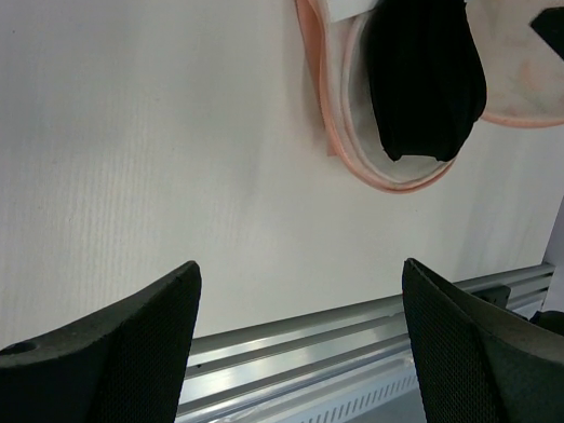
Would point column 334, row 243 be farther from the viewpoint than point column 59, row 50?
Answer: Yes.
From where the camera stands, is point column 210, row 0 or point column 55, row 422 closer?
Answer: Point column 55, row 422.
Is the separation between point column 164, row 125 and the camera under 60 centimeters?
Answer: Yes.
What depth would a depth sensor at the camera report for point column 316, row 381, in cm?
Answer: 39.1 centimeters.
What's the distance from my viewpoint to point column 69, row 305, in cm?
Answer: 23.4 centimeters.
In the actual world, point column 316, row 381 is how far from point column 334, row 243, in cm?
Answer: 13.7 centimeters.
